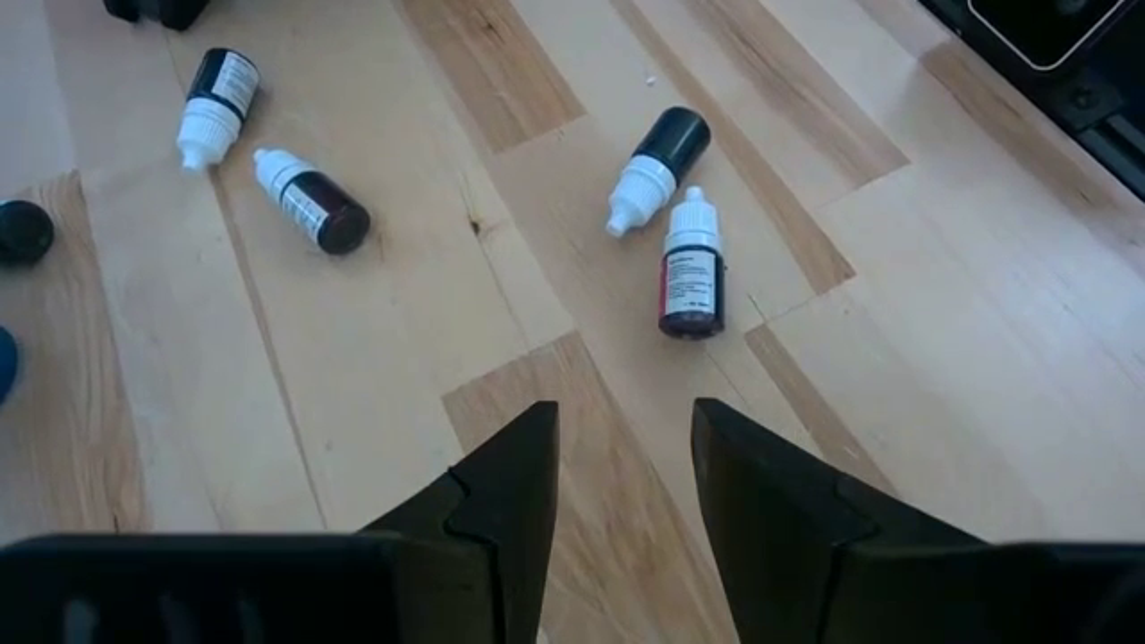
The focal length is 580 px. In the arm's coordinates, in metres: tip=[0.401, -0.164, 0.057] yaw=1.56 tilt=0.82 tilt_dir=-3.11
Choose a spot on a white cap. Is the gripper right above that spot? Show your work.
White cap: pixel (646, 186)
Spot straight below the gripper: (624, 491)
Offset right in the picture: about 0.011 m
Offset up in the picture: about 0.088 m
Picture right, in the arm's axes = (cos(yaw), sin(yaw)) = (cos(1.56), sin(1.56)) = (0.011, 1.000)
Picture up, in the arm's axes = (-sin(yaw), cos(yaw)) = (-1.000, 0.011)
Move = offset right * picture right + offset up * picture up = 0.011 * (0.011, 1.000) + 0.088 * (-1.000, 0.011) = (-0.088, 0.012) m
Goal = tip + move = (0.401, -0.164) + (-0.088, 0.012) = (0.313, -0.152) m
Distance to move = sqrt((-0.088)^2 + 0.012^2) = 0.089 m
Lined up (within 0.02 m)? 0.089 >= 0.02, so no
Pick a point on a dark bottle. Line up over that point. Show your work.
Dark bottle: pixel (29, 222)
Spot straight below the gripper: (624, 491)
Offset right in the picture: about -0.195 m
Offset up in the picture: about 0.087 m
Picture right, in the arm's axes = (cos(yaw), sin(yaw)) = (cos(1.56), sin(1.56)) = (0.011, 1.000)
Picture up, in the arm's axes = (-sin(yaw), cos(yaw)) = (-1.000, 0.011)
Move = offset right * picture right + offset up * picture up = -0.195 * (0.011, 1.000) + 0.087 * (-1.000, 0.011) = (-0.089, -0.194) m
Goal = tip + move = (0.401, -0.164) + (-0.089, -0.194) = (0.312, -0.358) m
Distance to move = sqrt((-0.089)^2 + (-0.194)^2) = 0.213 m
Lined up before moving (within 0.02 m)? 0.213 >= 0.02, so no
